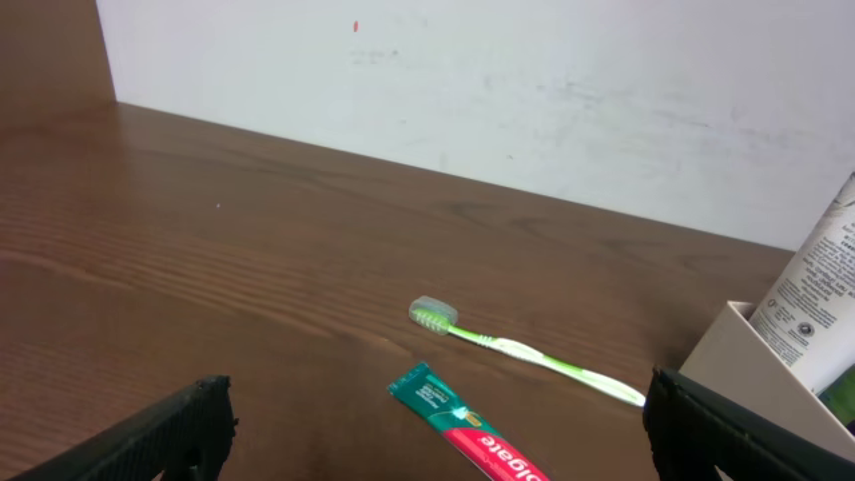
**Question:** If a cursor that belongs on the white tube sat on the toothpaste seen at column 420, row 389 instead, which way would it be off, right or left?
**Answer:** Left

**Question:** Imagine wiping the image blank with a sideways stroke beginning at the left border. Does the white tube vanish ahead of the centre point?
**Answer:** No

